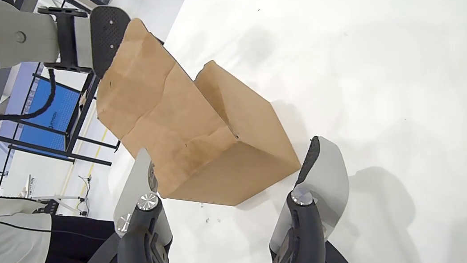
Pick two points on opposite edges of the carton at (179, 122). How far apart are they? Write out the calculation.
Actual size ≈ 15.0 cm
Edge pixels: (107, 69), (267, 187)
Size in the image = √((267 − 107)² + (187 − 69)²) = 199 px
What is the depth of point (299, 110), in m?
0.189
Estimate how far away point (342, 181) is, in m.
0.082
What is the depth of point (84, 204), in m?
1.964
